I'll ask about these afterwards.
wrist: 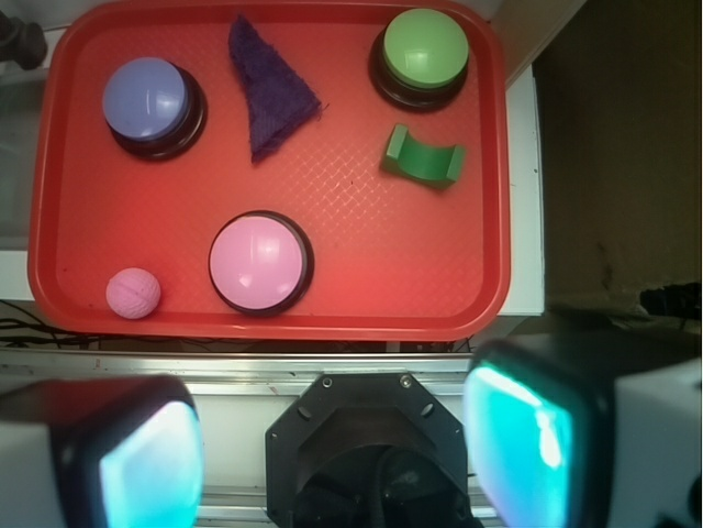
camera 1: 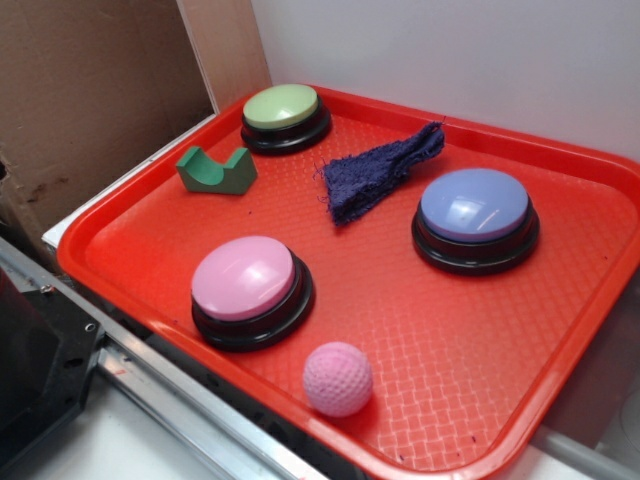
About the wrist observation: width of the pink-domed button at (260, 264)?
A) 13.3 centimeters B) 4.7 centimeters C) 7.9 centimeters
C) 7.9 centimeters
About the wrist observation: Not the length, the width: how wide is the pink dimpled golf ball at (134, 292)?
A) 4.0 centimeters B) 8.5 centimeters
A) 4.0 centimeters
